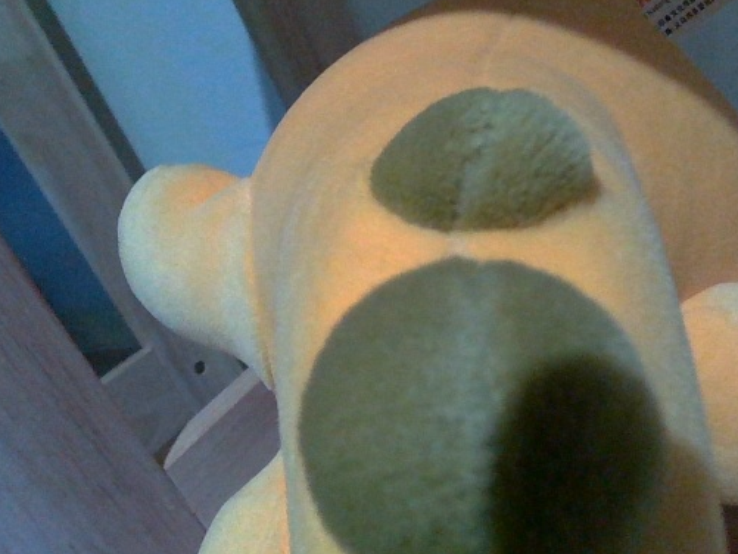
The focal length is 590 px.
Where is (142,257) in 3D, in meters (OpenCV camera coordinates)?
(-0.055, -0.005, 0.146)

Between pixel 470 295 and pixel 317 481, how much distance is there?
0.090ft

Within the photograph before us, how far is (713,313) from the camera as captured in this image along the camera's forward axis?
103 millimetres

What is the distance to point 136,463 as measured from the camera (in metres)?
0.225

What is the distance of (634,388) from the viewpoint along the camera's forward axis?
2.57 inches

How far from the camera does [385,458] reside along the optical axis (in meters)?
0.062

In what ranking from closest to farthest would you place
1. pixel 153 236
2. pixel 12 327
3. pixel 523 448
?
pixel 523 448
pixel 153 236
pixel 12 327

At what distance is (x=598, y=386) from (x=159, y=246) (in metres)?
0.111

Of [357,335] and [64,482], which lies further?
[64,482]

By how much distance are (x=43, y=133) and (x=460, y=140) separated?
0.535m

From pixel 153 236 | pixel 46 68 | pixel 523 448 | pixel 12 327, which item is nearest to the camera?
pixel 523 448

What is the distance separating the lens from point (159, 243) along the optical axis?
143mm

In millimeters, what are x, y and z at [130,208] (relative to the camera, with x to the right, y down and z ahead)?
(-62, -18, 156)

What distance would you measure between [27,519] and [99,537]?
1.00 inches

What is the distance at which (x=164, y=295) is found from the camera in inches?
5.53

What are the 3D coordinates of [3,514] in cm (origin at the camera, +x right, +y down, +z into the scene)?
(-11.8, 7.7, 19.3)

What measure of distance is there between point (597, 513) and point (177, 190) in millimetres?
125

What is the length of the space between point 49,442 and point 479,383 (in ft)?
0.639

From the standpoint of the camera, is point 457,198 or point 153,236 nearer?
point 457,198

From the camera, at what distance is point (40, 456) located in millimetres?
203

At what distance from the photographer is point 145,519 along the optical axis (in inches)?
8.81

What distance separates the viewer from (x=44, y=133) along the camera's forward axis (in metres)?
0.505

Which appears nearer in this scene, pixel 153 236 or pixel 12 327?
pixel 153 236
